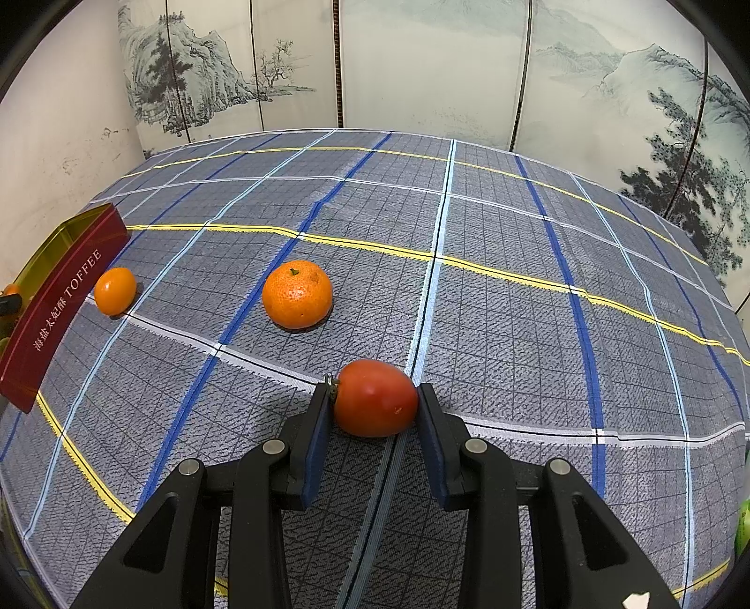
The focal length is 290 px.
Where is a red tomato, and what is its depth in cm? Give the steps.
Pixel: (375, 398)
Opposite edges: (335, 395), (418, 403)
Size in the image = sqrt((418 - 335)**2 + (403 - 395)**2) = 83 px
Actual size ~ 3.1 cm
Distance = focal length * actual size / size in the image = 290 * 3.1 / 83 = 10.8 cm
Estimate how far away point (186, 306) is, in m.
0.166
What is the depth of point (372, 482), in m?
0.104
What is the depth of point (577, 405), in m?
0.119
